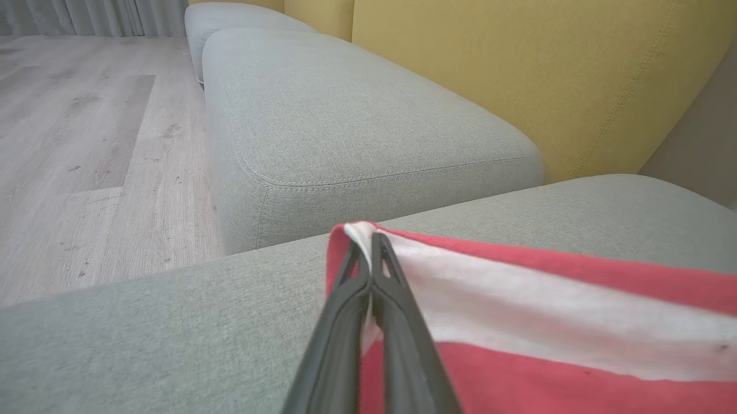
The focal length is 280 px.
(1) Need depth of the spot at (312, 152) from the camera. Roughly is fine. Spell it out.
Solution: thirty-six centimetres
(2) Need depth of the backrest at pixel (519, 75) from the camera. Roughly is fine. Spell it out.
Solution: fifty-nine centimetres
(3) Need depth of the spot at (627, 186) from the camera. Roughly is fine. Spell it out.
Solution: forty centimetres
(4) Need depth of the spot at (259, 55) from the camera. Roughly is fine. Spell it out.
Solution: sixty-nine centimetres
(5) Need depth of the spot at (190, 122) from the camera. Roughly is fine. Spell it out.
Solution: one hundred seventeen centimetres
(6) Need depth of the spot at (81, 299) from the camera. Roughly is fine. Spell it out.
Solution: sixteen centimetres
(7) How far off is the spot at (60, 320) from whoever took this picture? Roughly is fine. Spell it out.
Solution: fourteen centimetres
